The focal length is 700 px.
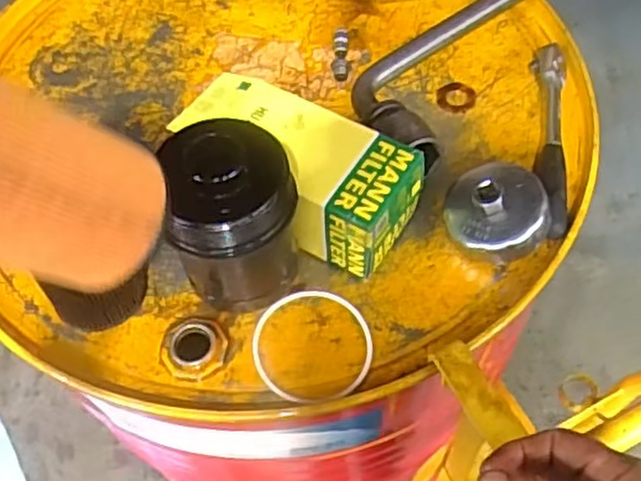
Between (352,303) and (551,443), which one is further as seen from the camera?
(352,303)

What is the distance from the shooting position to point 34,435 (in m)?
1.41

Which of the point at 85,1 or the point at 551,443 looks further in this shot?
the point at 85,1

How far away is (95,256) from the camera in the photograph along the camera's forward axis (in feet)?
0.97

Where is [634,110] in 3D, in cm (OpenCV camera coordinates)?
(70.9, -29.4, 158.3)

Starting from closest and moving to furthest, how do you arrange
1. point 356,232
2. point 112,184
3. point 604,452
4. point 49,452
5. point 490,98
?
1. point 112,184
2. point 604,452
3. point 356,232
4. point 490,98
5. point 49,452

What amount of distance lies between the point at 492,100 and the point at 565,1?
1440mm

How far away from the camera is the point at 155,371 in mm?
506

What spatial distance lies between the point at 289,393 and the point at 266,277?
3.25 inches

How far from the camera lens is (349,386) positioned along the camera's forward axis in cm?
49.0

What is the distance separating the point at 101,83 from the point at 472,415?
0.45m

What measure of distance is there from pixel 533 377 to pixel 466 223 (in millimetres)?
1003

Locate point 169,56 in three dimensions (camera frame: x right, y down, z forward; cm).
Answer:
(-14.4, -17.5, 67.1)

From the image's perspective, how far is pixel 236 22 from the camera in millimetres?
689

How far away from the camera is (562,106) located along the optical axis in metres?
0.61

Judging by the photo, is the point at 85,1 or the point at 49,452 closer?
the point at 85,1

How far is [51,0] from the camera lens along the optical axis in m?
0.71

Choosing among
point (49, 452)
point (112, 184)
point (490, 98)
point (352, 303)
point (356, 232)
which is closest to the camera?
point (112, 184)

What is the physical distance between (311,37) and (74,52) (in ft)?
0.75

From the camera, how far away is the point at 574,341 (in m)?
1.44

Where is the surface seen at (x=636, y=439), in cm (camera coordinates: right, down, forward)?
(26.3, 16.6, 58.4)

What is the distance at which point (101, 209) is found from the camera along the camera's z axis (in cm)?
29.0

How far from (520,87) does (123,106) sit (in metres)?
0.36
